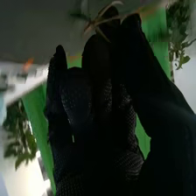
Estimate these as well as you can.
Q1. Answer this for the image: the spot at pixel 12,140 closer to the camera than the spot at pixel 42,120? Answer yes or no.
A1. No.

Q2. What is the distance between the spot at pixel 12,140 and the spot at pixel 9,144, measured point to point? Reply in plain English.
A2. 0.07 metres

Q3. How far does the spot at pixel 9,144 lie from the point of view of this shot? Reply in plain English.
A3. 2.16 metres.

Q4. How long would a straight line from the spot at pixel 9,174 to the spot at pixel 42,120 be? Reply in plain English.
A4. Best guess: 1.81 metres.

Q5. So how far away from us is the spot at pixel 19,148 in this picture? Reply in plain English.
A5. Looks like 2.20 metres.

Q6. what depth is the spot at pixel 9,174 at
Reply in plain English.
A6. 2.18 metres from the camera.

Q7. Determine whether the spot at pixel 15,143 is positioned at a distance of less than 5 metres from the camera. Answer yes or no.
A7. Yes.

